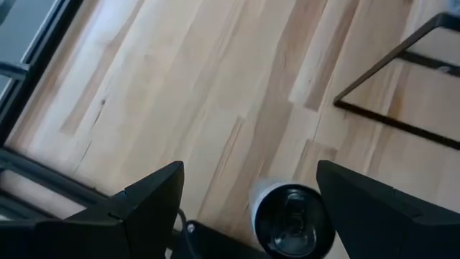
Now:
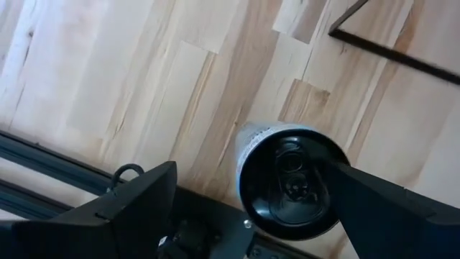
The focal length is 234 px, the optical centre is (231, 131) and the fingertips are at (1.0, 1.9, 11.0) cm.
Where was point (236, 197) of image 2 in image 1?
[255, 237]
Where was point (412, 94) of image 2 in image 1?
[408, 152]
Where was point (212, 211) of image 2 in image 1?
[236, 252]
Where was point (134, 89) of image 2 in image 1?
[176, 145]
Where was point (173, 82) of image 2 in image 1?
[208, 140]
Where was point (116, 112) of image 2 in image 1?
[160, 163]
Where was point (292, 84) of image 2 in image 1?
[306, 143]
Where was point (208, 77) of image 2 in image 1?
[236, 137]
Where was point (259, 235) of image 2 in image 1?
out of view
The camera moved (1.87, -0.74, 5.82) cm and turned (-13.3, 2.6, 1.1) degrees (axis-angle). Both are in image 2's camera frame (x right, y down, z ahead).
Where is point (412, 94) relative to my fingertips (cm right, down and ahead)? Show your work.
Same point in image 1: (408, 152)
Lens distortion: small
Corrected for the turn = (408, 152) rotated by (13.3, -2.6, -1.1) degrees = (393, 94)
Disparity in x = 393 - 412 = -19 px
Pixels from centre = 393 - 231 = 162 px
Depth = (focal length * move right - pixels from centre * move ahead) / disparity = (234 * 1.87 - 162 * 5.82) / (-19) = (437.58 - 942.84) / (-19) = -505.26 / (-19) = 26.6 cm
Right of the camera ≈ 21.0 cm
Down from the camera ≈ -4.3 cm
From the fingertips = (right, down, depth) - fingertips = (21.0, -4.3, 26.6) - (1.0, 1.9, 11.0) = (20.0, -6.2, 15.6) cm
Would the fingertips close on that exact spot? no
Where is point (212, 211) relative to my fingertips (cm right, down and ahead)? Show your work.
Same point in image 1: (236, 252)
Lens distortion: small
Corrected for the turn = (236, 252) rotated by (13.3, -2.6, -1.1) degrees = (227, 190)
Disparity in y = 190 - 211 = -21 px
Pixels from centre = 190 - 131 = 59 px
Depth = (focal length * move down - pixels from centre * move ahead) / disparity = (234 * (-0.74) - 59 * 5.82) / (-21) = (-173.16 - 343.38) / (-21) = -516.54 / (-21) = 24.6 cm
Right of the camera = (x - centre x) * depth / focal length = (212 - 231) * 24.6 / 234 = -2.0 cm
Down from the camera = (y - centre y) * depth / focal length = (211 - 131) * 24.6 / 234 = 8.4 cm
From the fingertips = (right, down, depth) - fingertips = (-2.0, 8.4, 24.6) - (1.0, 1.9, 11.0) = (-3.0, 6.5, 13.6) cm
Would the fingertips close on that exact spot? no
